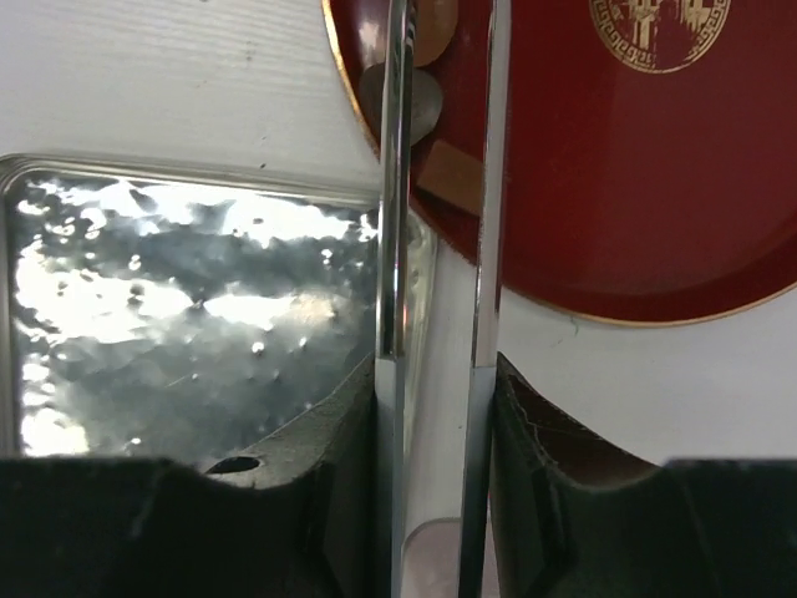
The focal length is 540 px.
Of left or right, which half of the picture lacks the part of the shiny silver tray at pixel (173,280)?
right
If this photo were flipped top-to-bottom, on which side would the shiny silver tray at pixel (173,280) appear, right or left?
left
